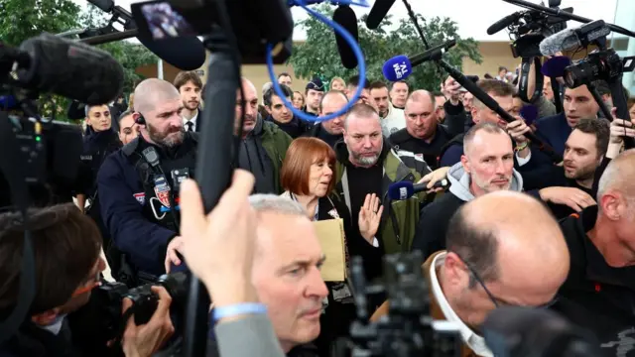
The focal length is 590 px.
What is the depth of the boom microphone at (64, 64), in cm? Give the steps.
Edges: (18, 49), (123, 74)
Actual size parallel to the image plane ~ 18.2 cm
Apparent size = sqrt((123 - 18)**2 + (74 - 49)**2) = 108 px
Distance from the camera = focal length * actual size / apparent size = 590 * 18.2 / 108 = 99.4 cm
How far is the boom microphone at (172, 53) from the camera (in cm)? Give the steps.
Edges: (141, 42), (202, 42)
Actual size parallel to the image plane ~ 12.0 cm
Apparent size = 202 - 141 = 61 px
Distance from the camera = focal length * actual size / apparent size = 590 * 12.0 / 61 = 116.1 cm
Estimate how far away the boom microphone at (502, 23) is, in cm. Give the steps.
Edges: (486, 31), (522, 14)
Actual size parallel to the image plane ~ 21.7 cm
Apparent size = sqrt((522 - 486)**2 + (31 - 14)**2) = 40 px
Distance from the camera = focal length * actual size / apparent size = 590 * 21.7 / 40 = 320.1 cm
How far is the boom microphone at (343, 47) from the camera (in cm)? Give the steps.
Edges: (342, 4), (352, 69)
Actual size parallel to the image plane ~ 13.2 cm
Apparent size = sqrt((352 - 342)**2 + (69 - 4)**2) = 66 px
Distance from the camera = focal length * actual size / apparent size = 590 * 13.2 / 66 = 118.0 cm
